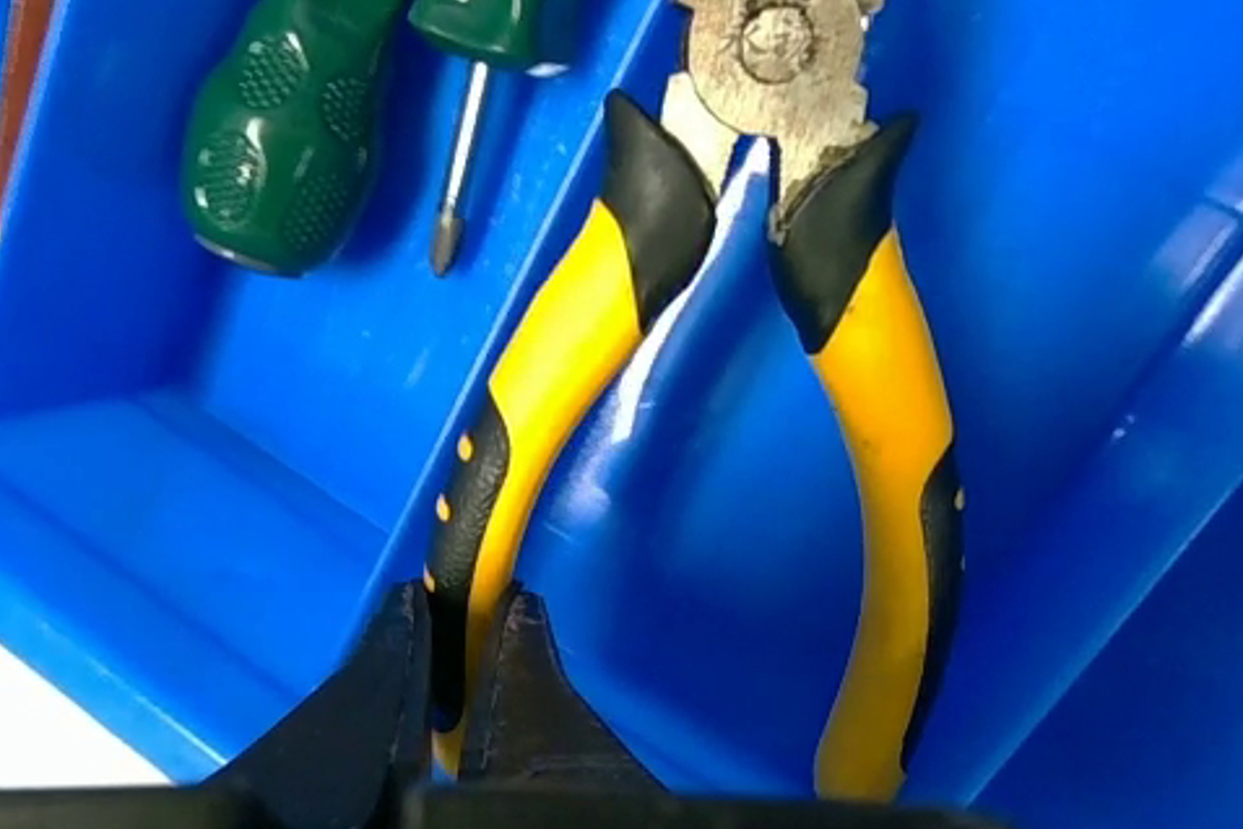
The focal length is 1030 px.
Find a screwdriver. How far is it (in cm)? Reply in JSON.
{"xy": [282, 131], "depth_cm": 16.9}
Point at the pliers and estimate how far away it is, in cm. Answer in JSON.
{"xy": [778, 14], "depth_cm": 10.7}
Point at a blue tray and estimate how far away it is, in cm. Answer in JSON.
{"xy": [159, 461], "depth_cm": 19.2}
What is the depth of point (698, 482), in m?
0.187
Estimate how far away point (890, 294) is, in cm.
11.6
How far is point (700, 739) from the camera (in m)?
0.189
